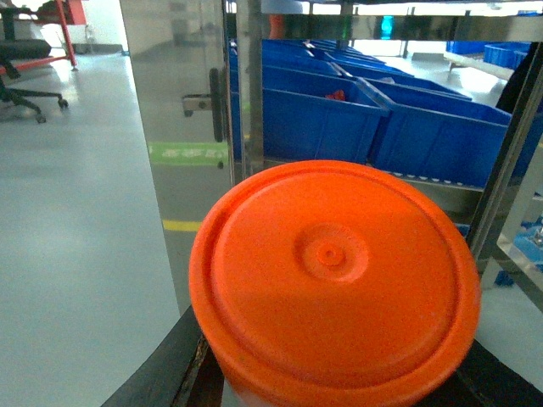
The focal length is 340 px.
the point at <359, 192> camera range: 2.6 in.
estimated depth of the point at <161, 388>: 2.4 in.
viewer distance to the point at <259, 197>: 2.7 in.
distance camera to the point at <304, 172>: 2.7 in.
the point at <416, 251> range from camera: 2.5 in.
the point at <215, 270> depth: 2.5 in.
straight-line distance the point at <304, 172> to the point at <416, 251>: 1.0 in.
